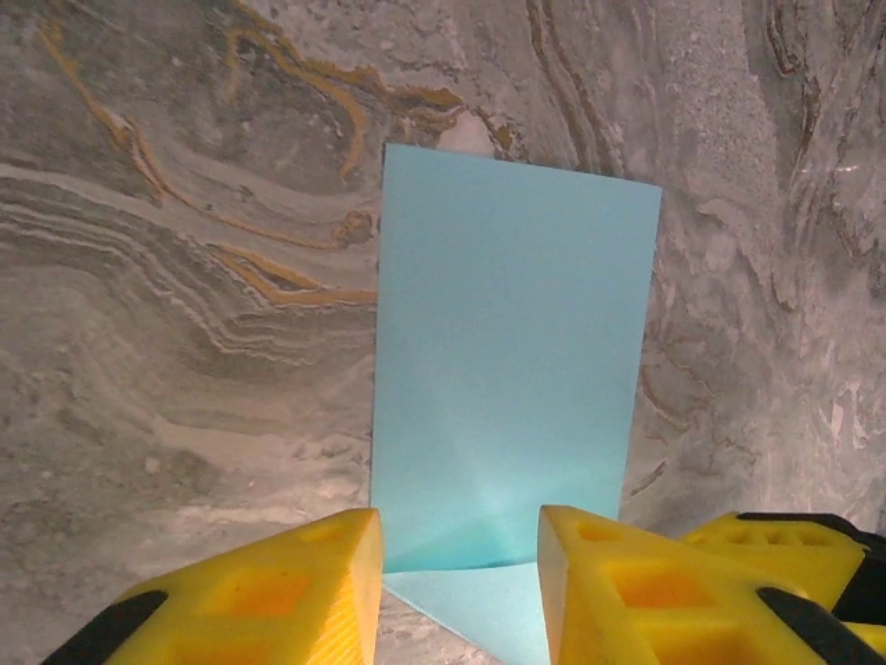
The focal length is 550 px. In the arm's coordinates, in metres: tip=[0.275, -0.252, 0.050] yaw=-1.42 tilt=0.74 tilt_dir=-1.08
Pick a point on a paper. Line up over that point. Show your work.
Paper: at (512, 360)
Going straight down, the gripper lands at: (349, 464)
Gap right in the image ≈ 0.050 m
Gap up in the image ≈ 0.016 m
Image right, in the arm's axes = (cos(yaw), sin(yaw)) = (cos(-1.42), sin(-1.42)) = (0.150, -0.989)
Image up, in the arm's axes = (-sin(yaw), cos(yaw)) = (0.989, 0.150)
Move = gap right × image right + gap up × image up = 0.050 × (0.150, -0.989) + 0.016 × (0.989, 0.150) = (0.023, -0.047) m
Goal = tip + move = (0.275, -0.252) + (0.023, -0.047) = (0.298, -0.299) m
Distance to move = √(0.023² + (-0.047)²) = 0.052 m
Lined up before the move (within 0.02 m)? 0.052 ≥ 0.02, so no
